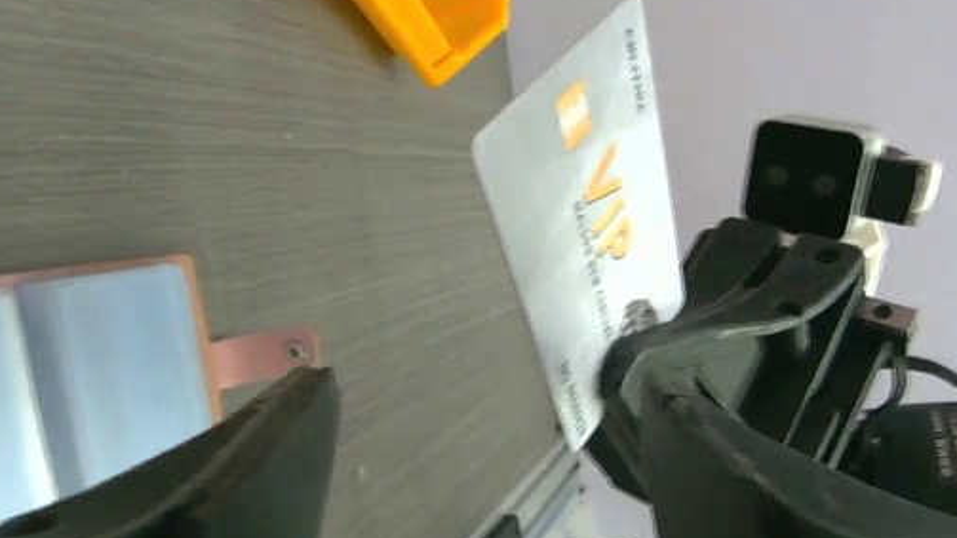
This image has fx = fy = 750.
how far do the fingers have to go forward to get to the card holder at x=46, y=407 Approx. 48 mm.
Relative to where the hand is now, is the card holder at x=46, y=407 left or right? Left.
